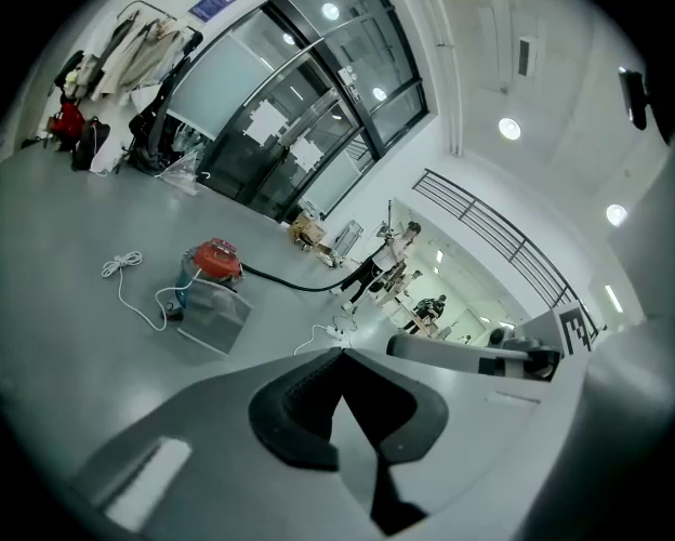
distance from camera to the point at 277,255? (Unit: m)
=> 2.111 meters
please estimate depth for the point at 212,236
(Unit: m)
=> 1.359 meters
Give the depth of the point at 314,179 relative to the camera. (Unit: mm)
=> 2909 millimeters
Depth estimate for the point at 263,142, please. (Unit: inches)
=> 77.6 inches
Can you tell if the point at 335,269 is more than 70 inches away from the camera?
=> Yes
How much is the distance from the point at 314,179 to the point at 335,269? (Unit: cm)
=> 195.5 centimeters
